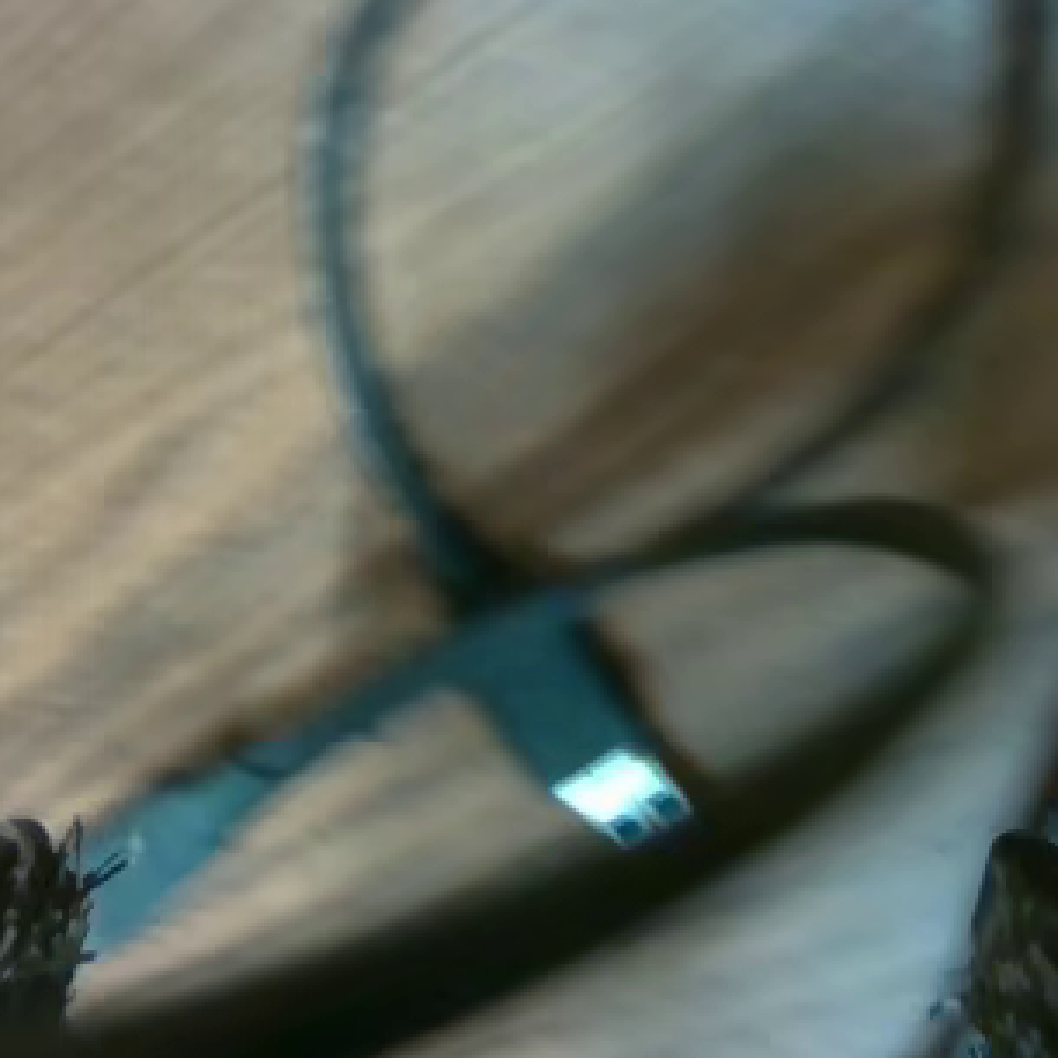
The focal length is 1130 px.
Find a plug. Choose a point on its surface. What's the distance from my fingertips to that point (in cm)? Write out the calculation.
Where the fingertips would meet: at (536, 886), depth ≈ 9.5 cm
Plug: at (601, 775), depth ≈ 14.2 cm
Forward = object depth - fingertip depth = 14.2 - 9.5 = 4.7 cm
Right of the fingertips ≈ 0.8 cm
Down from the fingertips ≈ 0.3 cm
Distance = √(forward² + right² + down²) = √(4.7² + 0.8² + 0.3²) = 4.8 cm
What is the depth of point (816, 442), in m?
0.127
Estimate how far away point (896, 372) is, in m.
0.122
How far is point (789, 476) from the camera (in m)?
0.129
